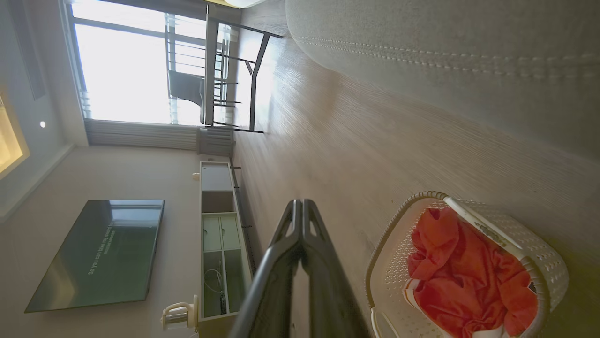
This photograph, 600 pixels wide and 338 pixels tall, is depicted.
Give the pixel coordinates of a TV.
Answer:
[98,253]

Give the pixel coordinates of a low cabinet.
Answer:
(220,234)

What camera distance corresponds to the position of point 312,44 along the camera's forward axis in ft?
1.013

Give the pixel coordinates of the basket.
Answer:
(543,263)
